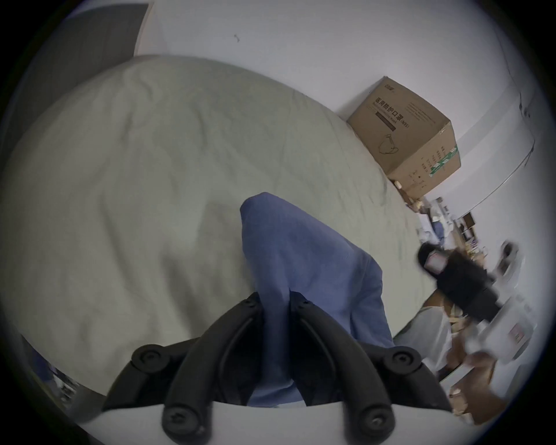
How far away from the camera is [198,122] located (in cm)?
23.7

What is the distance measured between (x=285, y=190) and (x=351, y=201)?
18.3 centimetres

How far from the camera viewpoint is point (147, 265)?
0.117 metres

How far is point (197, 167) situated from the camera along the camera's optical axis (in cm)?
19.5

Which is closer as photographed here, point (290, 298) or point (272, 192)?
point (290, 298)

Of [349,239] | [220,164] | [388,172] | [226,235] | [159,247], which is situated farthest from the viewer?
[388,172]

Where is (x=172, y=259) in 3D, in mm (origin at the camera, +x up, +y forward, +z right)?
(-34, 132, -100)

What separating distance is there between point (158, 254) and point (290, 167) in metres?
0.252

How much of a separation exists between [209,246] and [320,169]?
0.941ft

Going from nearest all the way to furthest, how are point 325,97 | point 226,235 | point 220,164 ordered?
point 226,235 → point 220,164 → point 325,97

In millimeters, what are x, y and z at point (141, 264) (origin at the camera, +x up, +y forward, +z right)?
(-38, 114, -126)

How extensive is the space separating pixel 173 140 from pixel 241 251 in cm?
19.7

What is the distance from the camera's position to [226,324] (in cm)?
6.9

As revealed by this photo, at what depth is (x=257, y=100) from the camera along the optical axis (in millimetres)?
408

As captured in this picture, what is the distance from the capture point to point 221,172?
8.28 inches

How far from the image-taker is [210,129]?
24.3cm

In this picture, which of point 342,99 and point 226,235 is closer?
point 226,235

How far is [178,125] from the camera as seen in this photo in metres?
0.213

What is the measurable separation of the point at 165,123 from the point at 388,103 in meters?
1.166

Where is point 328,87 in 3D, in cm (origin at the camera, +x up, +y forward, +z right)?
(89.3, 80.4, 32.7)

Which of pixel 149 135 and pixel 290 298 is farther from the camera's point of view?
pixel 149 135

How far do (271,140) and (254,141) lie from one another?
0.046 meters

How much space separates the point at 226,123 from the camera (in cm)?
27.3
